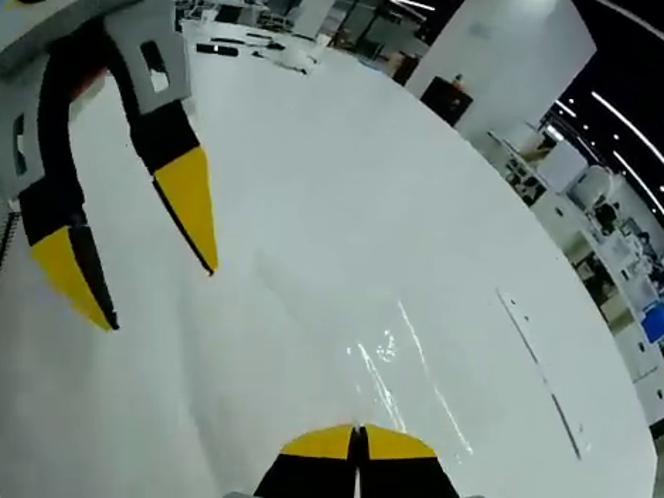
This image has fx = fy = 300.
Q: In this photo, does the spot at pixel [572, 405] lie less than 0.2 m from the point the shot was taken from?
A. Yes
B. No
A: B.
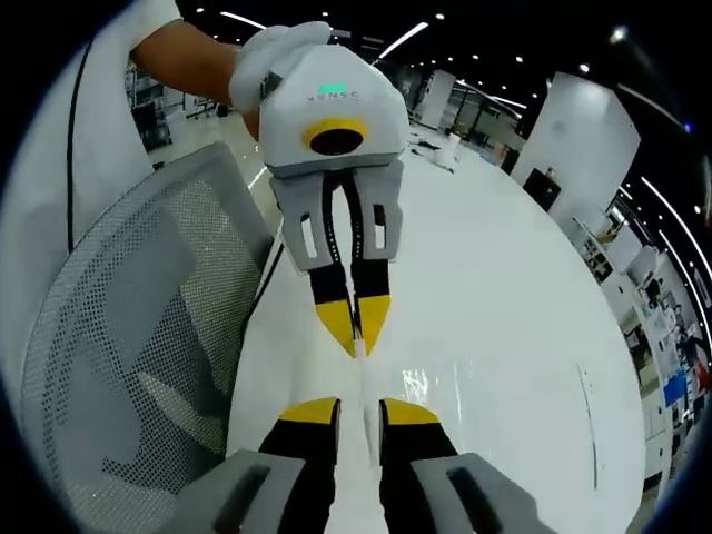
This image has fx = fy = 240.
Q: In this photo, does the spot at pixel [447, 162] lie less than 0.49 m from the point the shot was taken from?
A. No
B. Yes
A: A.
